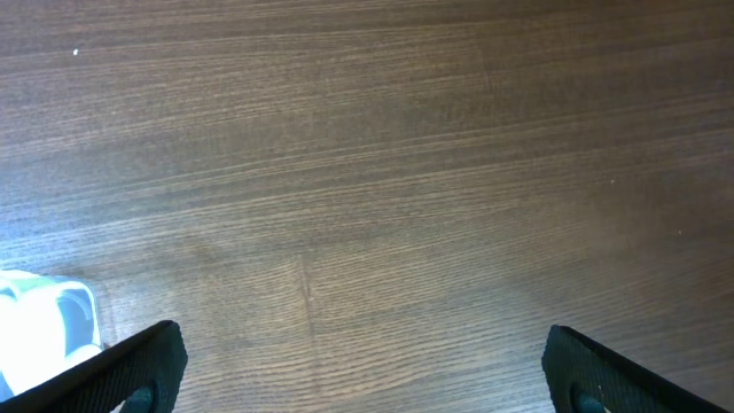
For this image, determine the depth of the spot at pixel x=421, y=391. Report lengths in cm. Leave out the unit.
25.2
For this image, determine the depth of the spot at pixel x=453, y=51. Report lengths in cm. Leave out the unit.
29.8
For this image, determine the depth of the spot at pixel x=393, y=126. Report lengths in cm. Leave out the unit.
28.2
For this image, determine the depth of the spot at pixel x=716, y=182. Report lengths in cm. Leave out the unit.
30.0
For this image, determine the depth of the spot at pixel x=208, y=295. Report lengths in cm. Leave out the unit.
25.0
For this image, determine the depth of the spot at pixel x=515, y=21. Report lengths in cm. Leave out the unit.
30.8
